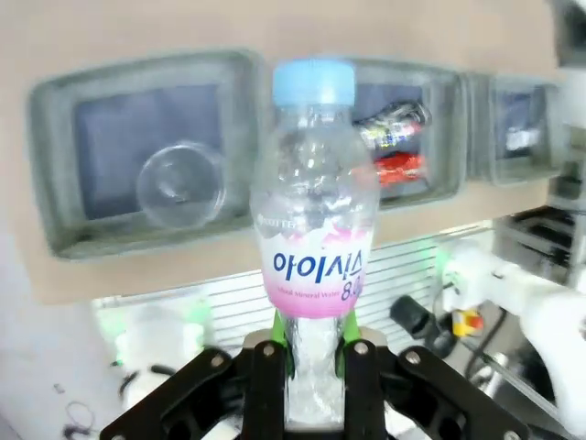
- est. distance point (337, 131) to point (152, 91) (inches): 14.5
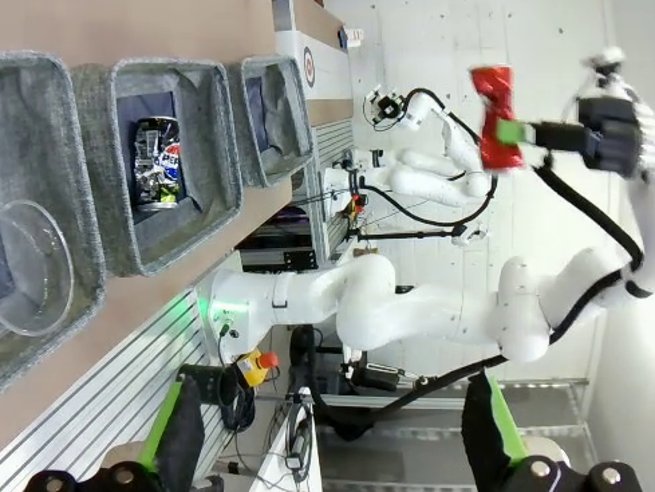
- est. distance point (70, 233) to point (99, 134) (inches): 3.8
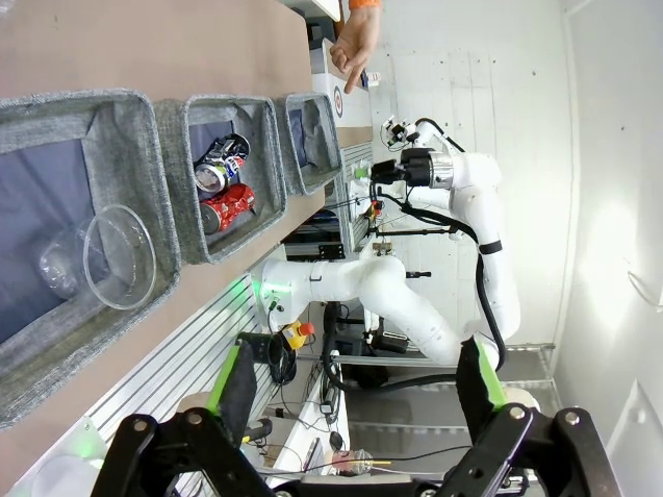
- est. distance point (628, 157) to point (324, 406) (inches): 108.5
